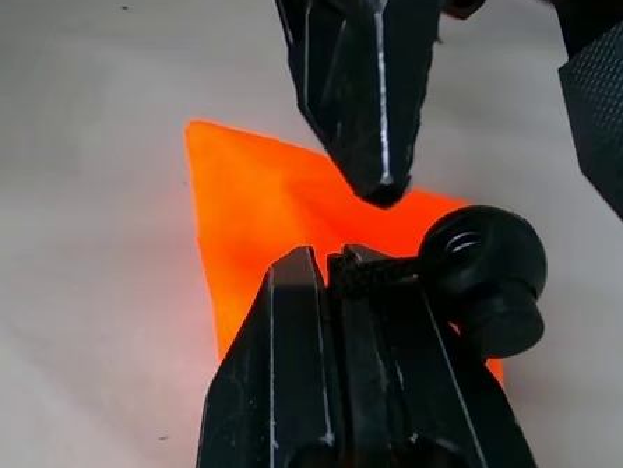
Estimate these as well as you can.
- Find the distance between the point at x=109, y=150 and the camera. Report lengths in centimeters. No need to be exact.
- 22 centimeters
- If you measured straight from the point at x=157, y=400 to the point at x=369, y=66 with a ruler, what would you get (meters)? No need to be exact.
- 0.17 meters
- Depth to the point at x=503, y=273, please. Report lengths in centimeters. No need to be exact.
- 7 centimeters
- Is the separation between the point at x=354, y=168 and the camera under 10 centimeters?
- yep
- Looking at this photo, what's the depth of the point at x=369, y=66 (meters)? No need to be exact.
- 0.07 meters
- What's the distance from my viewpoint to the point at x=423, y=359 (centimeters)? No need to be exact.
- 7 centimeters
